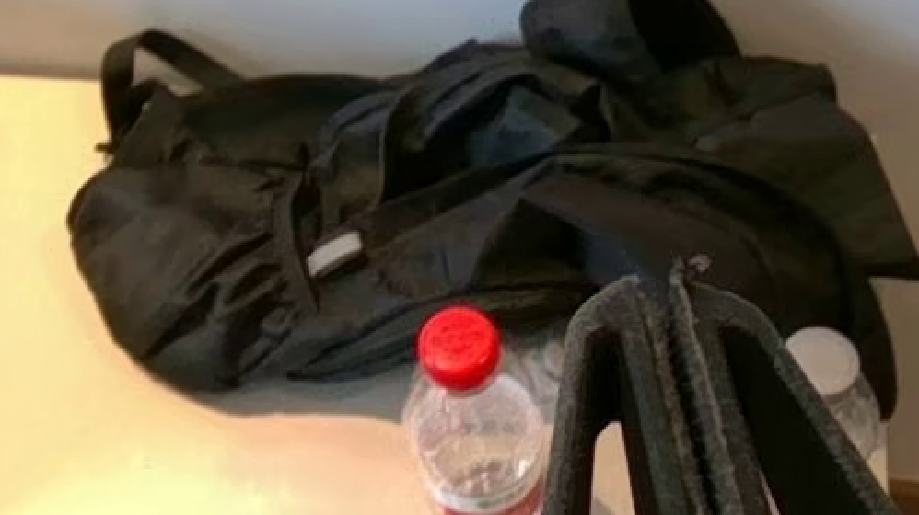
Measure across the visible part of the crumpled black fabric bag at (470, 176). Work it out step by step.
True size ≈ 45.9 cm
Edges: (106, 161), (891, 194)
Size in the image = √((891 - 106)² + (194 - 161)²) = 786 px
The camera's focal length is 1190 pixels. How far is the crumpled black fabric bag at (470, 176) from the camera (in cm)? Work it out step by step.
Depth = focal length × true size / size in the image = 1190 × 45.9 / 786 = 69.5 cm
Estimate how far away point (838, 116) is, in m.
0.669
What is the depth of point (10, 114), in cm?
84.3
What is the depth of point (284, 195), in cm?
68.1
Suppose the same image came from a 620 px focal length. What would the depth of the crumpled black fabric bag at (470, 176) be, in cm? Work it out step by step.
Depth = focal length × true size / size in the image = 620 × 45.9 / 786 = 36.2 cm
